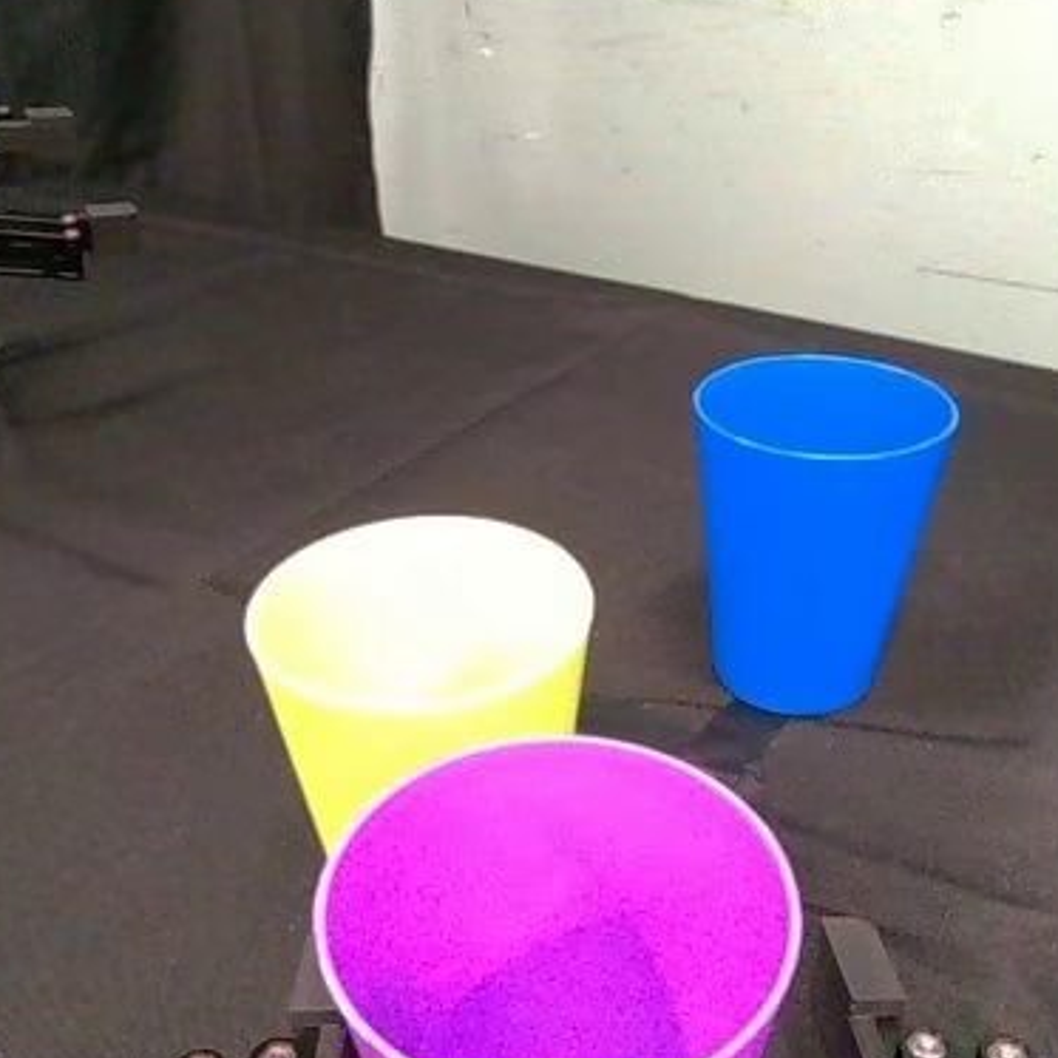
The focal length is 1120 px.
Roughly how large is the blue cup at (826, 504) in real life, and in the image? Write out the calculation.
True size ≈ 9.7 cm
Endpoints: (826, 355), (826, 713)
Size in the image = 713 − 355 = 358 px
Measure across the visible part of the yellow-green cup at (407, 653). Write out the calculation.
True size ≈ 6.2 cm
Endpoints: (277, 718), (580, 569)
Size in the image = √((580 − 277)² + (718 − 569)²) = 338 px
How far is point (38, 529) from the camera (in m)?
0.404
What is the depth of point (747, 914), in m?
0.169
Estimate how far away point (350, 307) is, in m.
0.597
